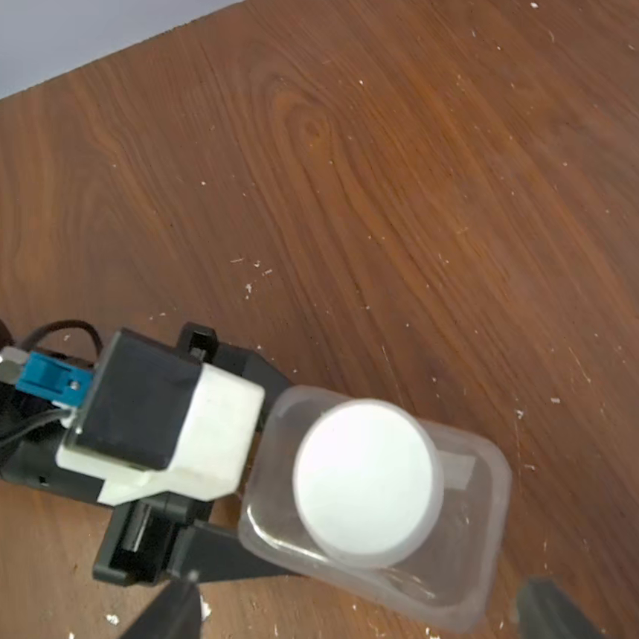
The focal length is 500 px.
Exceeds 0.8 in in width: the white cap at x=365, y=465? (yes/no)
Yes
